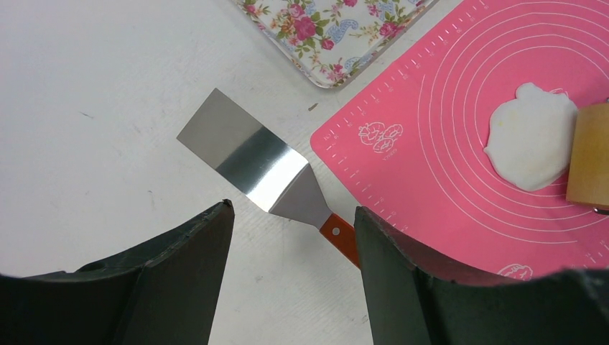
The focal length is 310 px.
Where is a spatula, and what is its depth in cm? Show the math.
Position in the image: (225, 136)
Opposite edges: (261, 209), (302, 157)
Apparent size = sqrt((302 - 261)^2 + (209 - 157)^2) = 66 px
Real size: about 7.1 cm
Depth = focal length * real size / apparent size = 310 * 7.1 / 66 = 33.3 cm
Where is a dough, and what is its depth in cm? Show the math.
Position in the image: (527, 149)
Opposite edges: (520, 188), (540, 88)
Apparent size = sqrt((540 - 520)^2 + (188 - 88)^2) = 102 px
Real size: about 10.5 cm
Depth = focal length * real size / apparent size = 310 * 10.5 / 102 = 31.9 cm
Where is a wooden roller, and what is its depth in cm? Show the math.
Position in the image: (589, 170)
Opposite edges: (587, 106), (587, 205)
Apparent size = 205 - 106 = 99 px
Real size: about 9.3 cm
Depth = focal length * real size / apparent size = 310 * 9.3 / 99 = 29.1 cm
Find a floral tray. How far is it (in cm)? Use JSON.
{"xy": [328, 34], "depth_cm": 33.3}
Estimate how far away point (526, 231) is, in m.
0.318
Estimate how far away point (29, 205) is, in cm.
35.0
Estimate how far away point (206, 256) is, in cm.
11.3
